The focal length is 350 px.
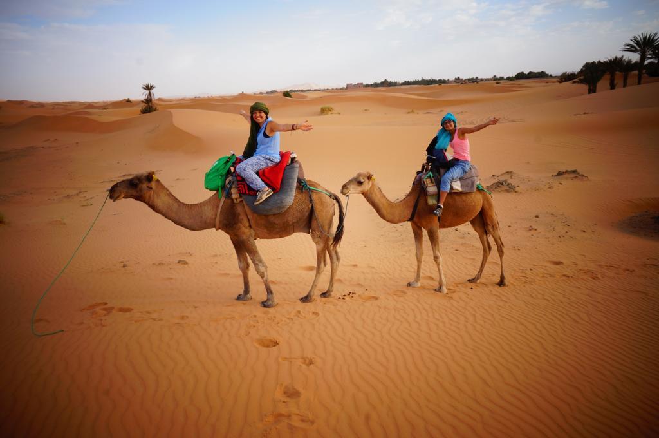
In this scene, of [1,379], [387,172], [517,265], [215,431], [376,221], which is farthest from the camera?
[387,172]

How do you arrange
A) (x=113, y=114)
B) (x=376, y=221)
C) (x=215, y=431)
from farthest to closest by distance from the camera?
(x=113, y=114), (x=376, y=221), (x=215, y=431)

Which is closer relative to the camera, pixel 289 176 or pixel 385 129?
pixel 289 176

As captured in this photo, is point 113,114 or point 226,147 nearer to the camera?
point 226,147

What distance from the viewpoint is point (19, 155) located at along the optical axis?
2406 centimetres

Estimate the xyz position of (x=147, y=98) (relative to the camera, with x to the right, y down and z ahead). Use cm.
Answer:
(-2521, -1659, 4806)

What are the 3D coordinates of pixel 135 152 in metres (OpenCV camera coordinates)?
(-13.26, -4.55, 23.77)

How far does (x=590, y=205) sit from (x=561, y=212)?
123 centimetres

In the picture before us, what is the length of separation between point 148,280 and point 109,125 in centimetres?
3364

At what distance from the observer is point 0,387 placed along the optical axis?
429 centimetres

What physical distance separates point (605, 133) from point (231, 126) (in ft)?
86.4

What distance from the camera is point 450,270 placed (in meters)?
8.42

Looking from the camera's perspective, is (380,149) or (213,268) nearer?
(213,268)

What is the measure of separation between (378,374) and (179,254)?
280 inches

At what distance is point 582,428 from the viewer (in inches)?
149

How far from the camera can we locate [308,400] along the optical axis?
13.5 ft

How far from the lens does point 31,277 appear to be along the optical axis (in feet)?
26.1

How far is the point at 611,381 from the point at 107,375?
21.2 feet

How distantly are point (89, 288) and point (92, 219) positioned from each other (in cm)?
659

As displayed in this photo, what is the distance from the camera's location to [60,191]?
54.7 feet

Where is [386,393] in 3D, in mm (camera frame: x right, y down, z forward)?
(702, 2147, 4289)

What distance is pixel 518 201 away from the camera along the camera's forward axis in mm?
13102

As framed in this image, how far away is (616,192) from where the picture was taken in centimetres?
1280
